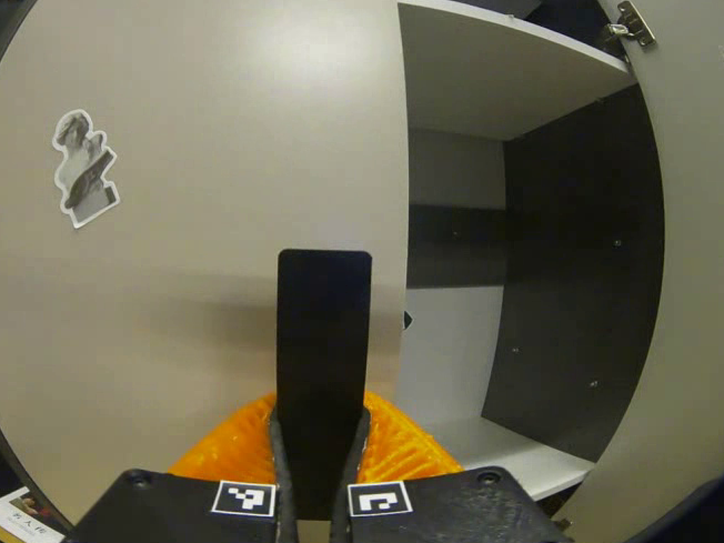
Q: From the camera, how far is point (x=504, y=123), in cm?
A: Approximately 39.3 centimeters
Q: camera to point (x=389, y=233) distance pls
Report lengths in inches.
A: Approximately 5.7 inches
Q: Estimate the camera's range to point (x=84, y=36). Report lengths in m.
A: Approximately 0.103 meters
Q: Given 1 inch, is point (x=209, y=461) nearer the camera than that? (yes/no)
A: No
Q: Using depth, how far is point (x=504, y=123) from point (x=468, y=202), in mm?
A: Approximately 138 millimeters
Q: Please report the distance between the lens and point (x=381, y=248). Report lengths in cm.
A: Approximately 14.6 centimeters
